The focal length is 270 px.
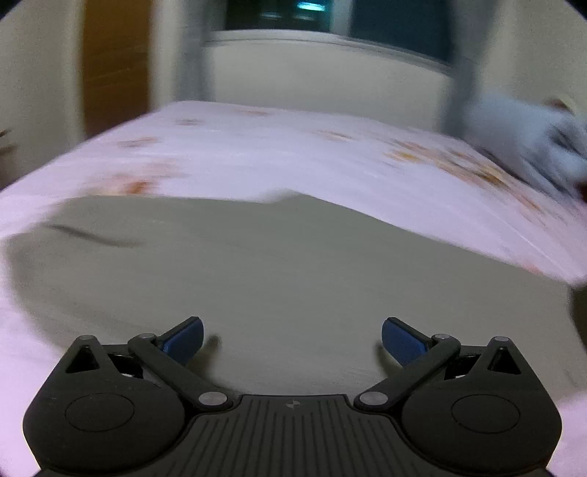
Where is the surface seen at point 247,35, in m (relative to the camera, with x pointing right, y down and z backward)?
(-0.291, -1.399, -1.308)

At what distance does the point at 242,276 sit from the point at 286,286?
3.7 centimetres

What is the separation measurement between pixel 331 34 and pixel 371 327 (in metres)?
1.804

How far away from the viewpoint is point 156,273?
0.210 meters

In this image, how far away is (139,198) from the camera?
30.5 centimetres

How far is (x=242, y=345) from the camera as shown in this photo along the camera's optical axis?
170 mm

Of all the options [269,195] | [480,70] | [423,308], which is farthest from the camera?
[480,70]

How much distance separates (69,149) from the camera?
1648mm

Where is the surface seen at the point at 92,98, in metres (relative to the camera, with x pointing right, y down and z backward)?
(-1.619, -1.261, -1.487)

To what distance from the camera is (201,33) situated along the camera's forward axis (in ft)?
3.915

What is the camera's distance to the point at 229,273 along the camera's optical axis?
0.728ft

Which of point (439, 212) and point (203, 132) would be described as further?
point (203, 132)

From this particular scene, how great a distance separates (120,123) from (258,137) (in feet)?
5.735

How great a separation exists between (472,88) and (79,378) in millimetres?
2010

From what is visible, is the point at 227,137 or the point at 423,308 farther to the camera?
the point at 227,137

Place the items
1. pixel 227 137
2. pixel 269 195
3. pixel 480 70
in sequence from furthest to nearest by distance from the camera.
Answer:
1. pixel 480 70
2. pixel 227 137
3. pixel 269 195

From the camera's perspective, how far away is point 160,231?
0.256 meters

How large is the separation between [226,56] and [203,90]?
0.905 ft

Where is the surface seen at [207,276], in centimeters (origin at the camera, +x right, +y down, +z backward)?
(-7.0, 1.7, -21.6)

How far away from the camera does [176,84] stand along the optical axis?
4.824 ft

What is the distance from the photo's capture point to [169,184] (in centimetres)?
40.4

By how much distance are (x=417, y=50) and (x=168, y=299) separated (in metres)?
1.968

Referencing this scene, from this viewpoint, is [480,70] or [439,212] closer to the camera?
[439,212]
